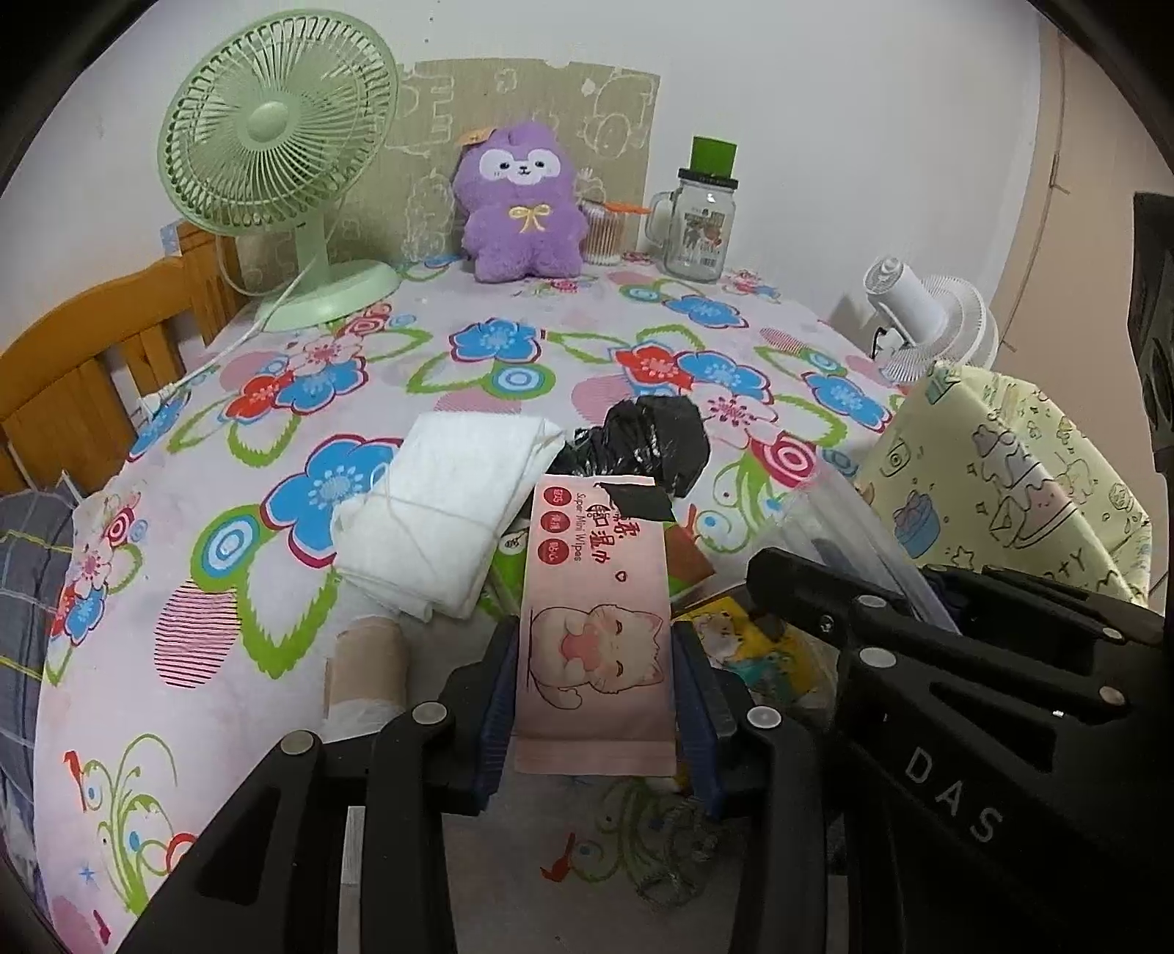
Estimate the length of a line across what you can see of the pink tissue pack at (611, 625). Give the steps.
Actual span ≈ 3.9 cm
Endpoints: (520, 625), (670, 625)
Apparent span = 670 - 520 = 150 px
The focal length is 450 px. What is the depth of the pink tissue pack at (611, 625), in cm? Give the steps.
Distance = focal length × actual span / apparent span = 450 × 3.9 / 150 = 11.7 cm
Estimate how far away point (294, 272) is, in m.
0.434
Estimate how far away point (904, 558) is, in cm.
9.6
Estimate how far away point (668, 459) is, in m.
0.185
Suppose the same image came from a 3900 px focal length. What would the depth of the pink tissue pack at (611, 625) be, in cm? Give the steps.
Distance = focal length × actual span / apparent span = 3900 × 3.9 / 150 = 101.4 cm
